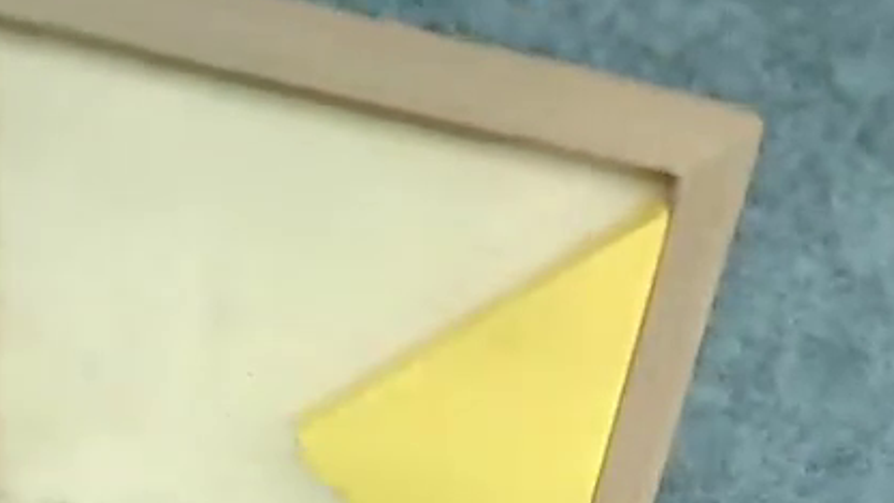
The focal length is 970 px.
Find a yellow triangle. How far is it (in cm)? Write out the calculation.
Pixel: (478, 437)
Edges: (355, 393), (601, 462)
Apparent size = √((601 - 355)² + (462 - 393)²) = 255 px
Physical size ≈ 4.0 cm
Distance = focal length × physical size / apparent size = 970 × 4.0 / 255 = 15.2 cm
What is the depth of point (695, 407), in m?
0.161
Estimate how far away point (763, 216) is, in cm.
14.7
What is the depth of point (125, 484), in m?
0.167
